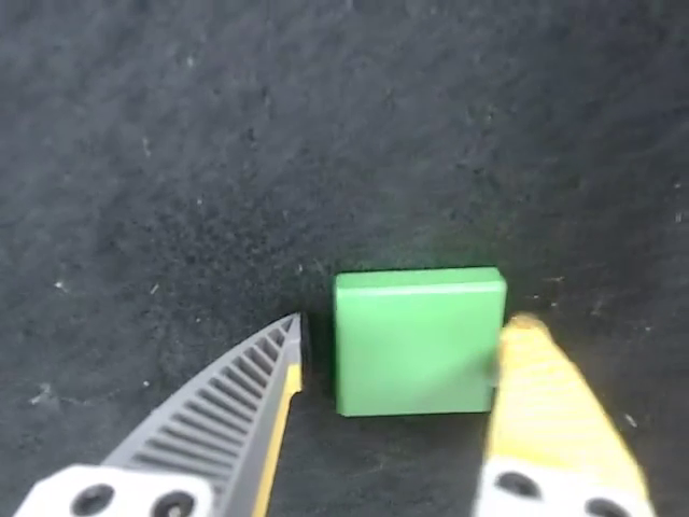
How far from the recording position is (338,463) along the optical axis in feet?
0.41

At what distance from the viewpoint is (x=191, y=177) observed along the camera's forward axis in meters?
0.09

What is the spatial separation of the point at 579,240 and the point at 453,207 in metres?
0.03

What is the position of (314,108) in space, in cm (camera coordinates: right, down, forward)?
(-0.3, -2.5, 8.5)

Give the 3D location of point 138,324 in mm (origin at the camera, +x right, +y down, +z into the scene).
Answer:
(-42, 15, 105)

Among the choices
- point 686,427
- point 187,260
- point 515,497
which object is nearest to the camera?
point 515,497

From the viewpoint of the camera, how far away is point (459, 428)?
0.12 m

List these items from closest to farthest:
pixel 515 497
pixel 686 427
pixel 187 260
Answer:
1. pixel 515 497
2. pixel 187 260
3. pixel 686 427

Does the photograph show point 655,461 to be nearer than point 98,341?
No

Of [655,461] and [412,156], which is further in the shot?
[655,461]

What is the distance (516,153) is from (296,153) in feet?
0.13

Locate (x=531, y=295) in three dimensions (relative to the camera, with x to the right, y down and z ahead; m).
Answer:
(0.042, 0.009, 0.103)

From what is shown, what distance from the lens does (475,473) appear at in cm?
12.8

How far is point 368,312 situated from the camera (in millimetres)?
97

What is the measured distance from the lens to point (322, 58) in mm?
82

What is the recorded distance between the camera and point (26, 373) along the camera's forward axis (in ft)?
0.37

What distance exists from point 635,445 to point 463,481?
44mm

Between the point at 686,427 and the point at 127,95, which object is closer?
the point at 127,95

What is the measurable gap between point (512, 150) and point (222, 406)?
0.07 metres

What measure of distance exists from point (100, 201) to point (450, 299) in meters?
0.07

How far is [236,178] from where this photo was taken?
0.09 m

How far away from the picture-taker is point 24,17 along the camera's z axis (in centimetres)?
7.8

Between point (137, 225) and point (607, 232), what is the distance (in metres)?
0.09
